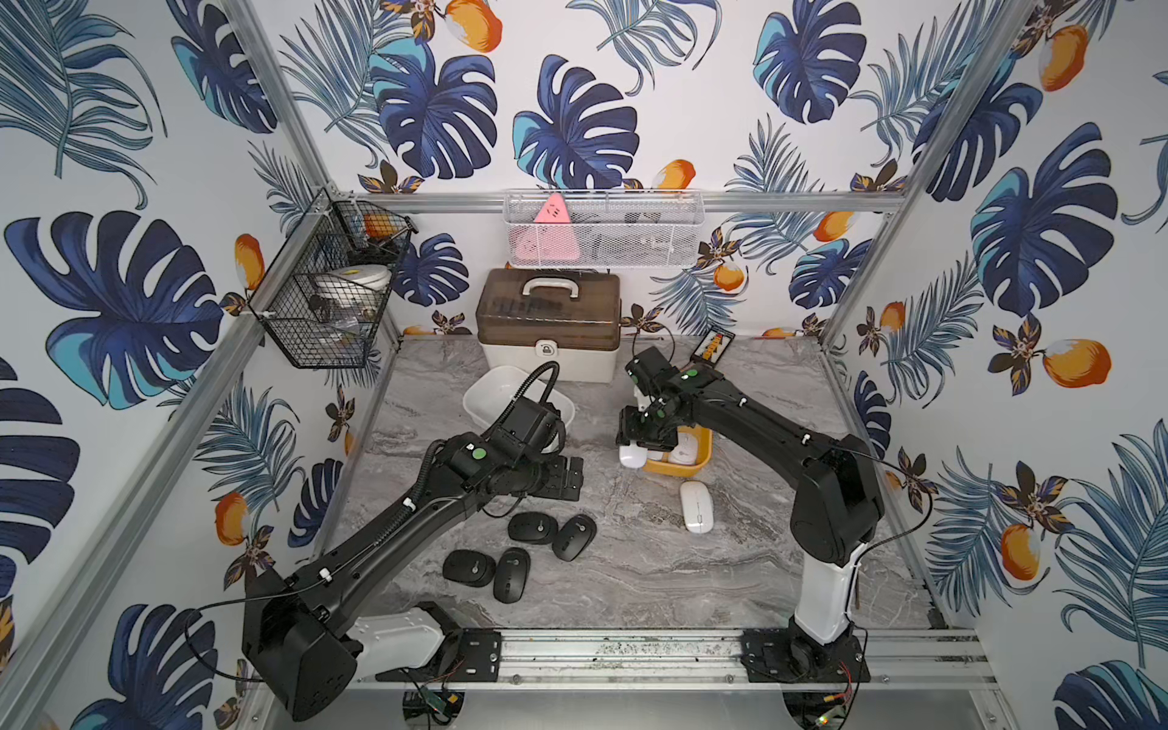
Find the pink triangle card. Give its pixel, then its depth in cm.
(550, 238), 88.5 cm
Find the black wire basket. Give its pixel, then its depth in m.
(322, 305), 0.957 m
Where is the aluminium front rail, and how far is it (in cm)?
(531, 658), 77.2 cm
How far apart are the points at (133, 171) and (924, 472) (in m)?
1.353
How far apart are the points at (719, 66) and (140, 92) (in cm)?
82.6
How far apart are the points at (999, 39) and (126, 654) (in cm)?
149.9
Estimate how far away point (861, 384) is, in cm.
112.9
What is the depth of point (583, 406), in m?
1.095
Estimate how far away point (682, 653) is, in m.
0.771
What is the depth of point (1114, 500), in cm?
57.0
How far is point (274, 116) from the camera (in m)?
0.807
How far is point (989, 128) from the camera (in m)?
0.774
